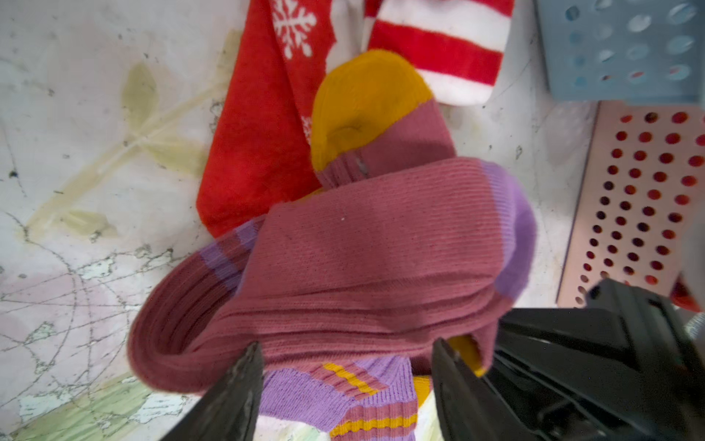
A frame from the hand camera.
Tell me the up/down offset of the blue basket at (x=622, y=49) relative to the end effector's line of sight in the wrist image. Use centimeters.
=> up by 10.4 cm
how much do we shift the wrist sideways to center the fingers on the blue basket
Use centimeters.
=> right by 16.4 cm
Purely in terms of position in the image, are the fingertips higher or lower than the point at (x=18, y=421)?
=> higher
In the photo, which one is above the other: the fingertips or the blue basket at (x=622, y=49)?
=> the blue basket at (x=622, y=49)
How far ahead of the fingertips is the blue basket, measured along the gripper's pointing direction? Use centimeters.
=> about 11.0 cm
